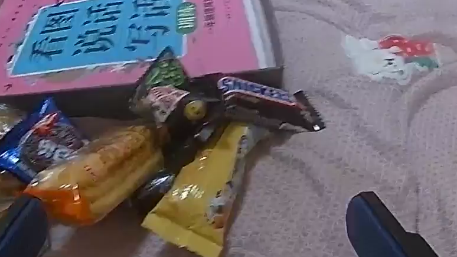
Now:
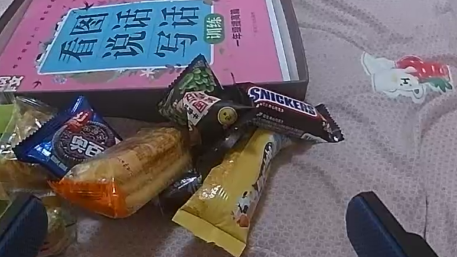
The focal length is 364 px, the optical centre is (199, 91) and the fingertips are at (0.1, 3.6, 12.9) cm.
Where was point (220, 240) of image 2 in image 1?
[193, 243]
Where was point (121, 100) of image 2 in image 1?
[92, 98]
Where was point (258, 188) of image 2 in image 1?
[233, 185]
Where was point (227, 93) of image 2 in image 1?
[197, 85]
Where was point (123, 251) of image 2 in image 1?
out of view
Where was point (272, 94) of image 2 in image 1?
[245, 84]
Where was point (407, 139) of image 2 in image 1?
[393, 123]
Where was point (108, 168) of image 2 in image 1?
[71, 174]
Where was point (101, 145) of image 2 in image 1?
[70, 148]
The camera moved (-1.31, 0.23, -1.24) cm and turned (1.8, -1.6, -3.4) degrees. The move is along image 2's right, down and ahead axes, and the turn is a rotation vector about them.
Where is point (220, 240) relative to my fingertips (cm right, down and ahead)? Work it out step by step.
In image 1: (193, 243)
Lens distortion: too large to triangulate
Depth by eye: about 17.7 cm
Right of the camera: about 1.1 cm
Down from the camera: about 7.7 cm
From the fingertips = (right, down, depth) - fingertips = (1.1, 7.7, 17.7) - (0.1, 3.6, 12.9) = (1.0, 4.1, 4.8) cm
Between the fingers? no
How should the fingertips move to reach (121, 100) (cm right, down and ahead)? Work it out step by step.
In image 1: (92, 98)
Lens distortion: too large to triangulate
Depth by eye: about 26.2 cm
Right of the camera = (x - centre x) * depth / focal length = (121 - 199) * 26.2 / 364 = -5.6 cm
Down from the camera = (y - centre y) * depth / focal length = (100 - 91) * 26.2 / 364 = 0.6 cm
From the fingertips = (right, down, depth) - fingertips = (-5.6, 0.6, 26.2) - (0.1, 3.6, 12.9) = (-5.7, -3.0, 13.3) cm
Between the fingers? no
